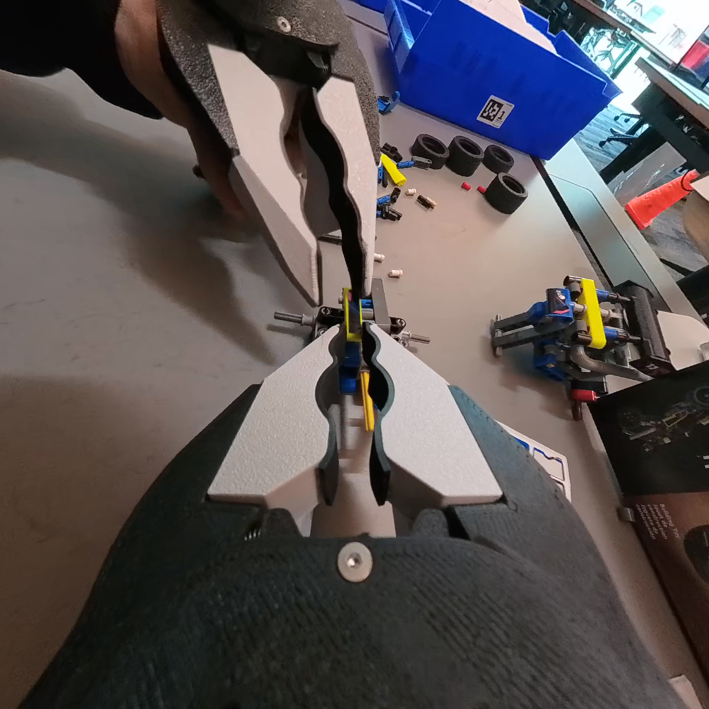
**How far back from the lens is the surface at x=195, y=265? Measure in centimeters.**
18.4 centimeters.

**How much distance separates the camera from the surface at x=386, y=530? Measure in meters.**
I'd say 0.150 meters.

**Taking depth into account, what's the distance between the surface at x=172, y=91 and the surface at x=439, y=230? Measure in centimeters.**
Around 22.7 centimeters, point to point.

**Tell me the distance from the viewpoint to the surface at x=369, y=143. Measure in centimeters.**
14.7 centimeters from the camera.

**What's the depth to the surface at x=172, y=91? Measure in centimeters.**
About 13.5 centimeters.

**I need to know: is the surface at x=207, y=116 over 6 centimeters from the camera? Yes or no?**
Yes

